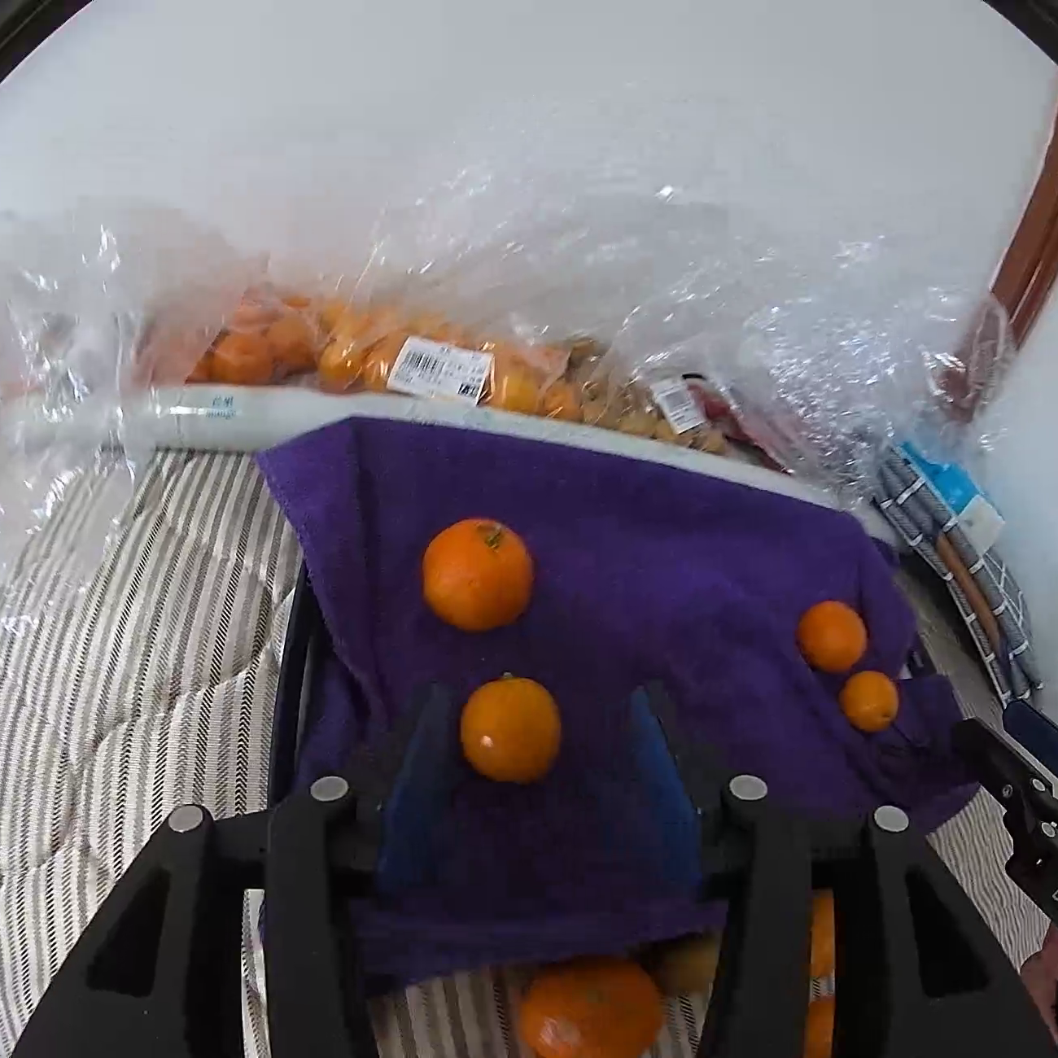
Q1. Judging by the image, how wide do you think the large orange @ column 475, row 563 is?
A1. 4.1 centimetres

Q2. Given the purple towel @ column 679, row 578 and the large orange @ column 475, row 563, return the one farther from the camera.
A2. the purple towel

